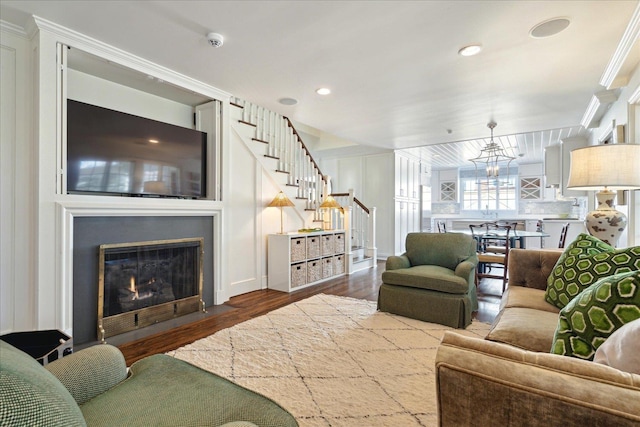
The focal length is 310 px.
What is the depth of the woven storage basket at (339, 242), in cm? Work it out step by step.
Edges: (339, 233), (339, 253)
True size ≈ 34.3 cm
Apparent size = 253 - 233 = 20 px
Depth = focal length · true size / apparent size = 310 · 34.3 / 20 = 531.6 cm
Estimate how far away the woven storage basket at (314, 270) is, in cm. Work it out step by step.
Edges: (313, 260), (314, 282)
True size ≈ 33.7 cm
Apparent size = √((314 - 313)² + (282 - 260)²) = 22 px
Depth = focal length · true size / apparent size = 310 · 33.7 / 22 = 474.9 cm
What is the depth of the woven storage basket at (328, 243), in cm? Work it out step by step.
Edges: (328, 234), (327, 255)
True size ≈ 33.9 cm
Apparent size = √((328 - 327)² + (255 - 234)²) = 21 px
Depth = focal length · true size / apparent size = 310 · 33.9 / 21 = 500.4 cm
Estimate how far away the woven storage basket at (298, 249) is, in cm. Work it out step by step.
Edges: (298, 237), (298, 261)
True size ≈ 33.7 cm
Apparent size = 261 - 237 = 24 px
Depth = focal length · true size / apparent size = 310 · 33.7 / 24 = 435.3 cm
